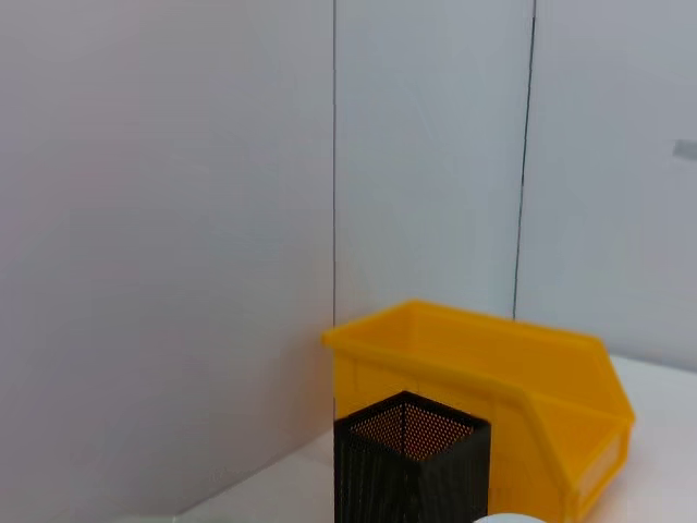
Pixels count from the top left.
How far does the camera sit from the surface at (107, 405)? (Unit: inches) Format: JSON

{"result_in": 17.6}

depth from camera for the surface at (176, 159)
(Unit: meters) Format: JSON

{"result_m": 0.464}

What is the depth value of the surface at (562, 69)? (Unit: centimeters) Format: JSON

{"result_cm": 85.3}

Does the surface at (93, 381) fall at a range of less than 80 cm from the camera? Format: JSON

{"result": true}

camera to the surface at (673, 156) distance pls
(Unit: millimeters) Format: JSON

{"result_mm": 795}

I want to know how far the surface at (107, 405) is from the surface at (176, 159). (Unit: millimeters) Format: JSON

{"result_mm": 174}

